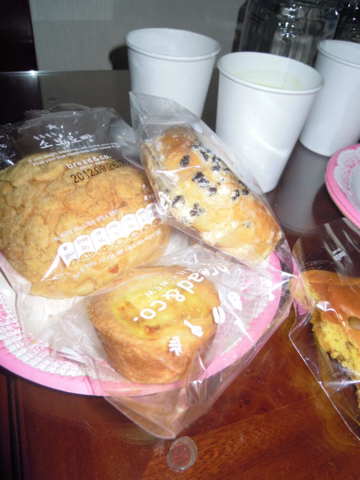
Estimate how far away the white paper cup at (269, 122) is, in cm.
30.0
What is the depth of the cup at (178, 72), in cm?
32.7
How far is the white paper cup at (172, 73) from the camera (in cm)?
32.7
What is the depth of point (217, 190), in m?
0.230
